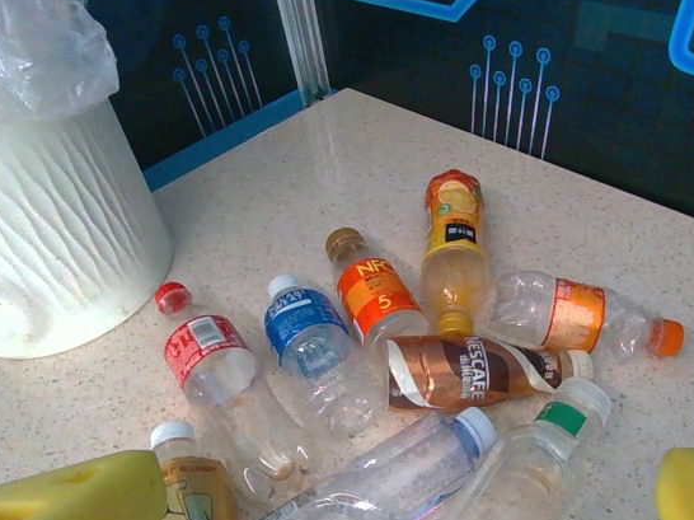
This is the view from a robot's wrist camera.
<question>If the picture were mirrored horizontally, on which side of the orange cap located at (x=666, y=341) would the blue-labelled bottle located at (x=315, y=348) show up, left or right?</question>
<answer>right</answer>
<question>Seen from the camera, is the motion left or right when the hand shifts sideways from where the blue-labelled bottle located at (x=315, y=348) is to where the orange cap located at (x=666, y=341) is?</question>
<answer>right</answer>
